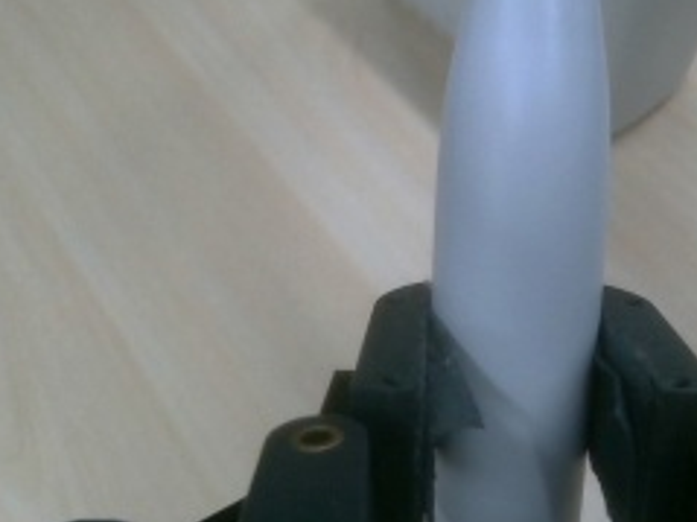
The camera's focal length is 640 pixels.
Comparing point (164, 488) with point (383, 462), the object at greater depth is point (164, 488).
Along the camera's viewing axis, point (564, 243) is 7.8 cm out.
The camera is separated from the white electric toothbrush at (517, 234) by 7.8 cm.
For point (191, 398) versus point (261, 80), closer to the camera is point (191, 398).
Out of point (77, 307) and point (202, 482), closest to the camera is point (202, 482).
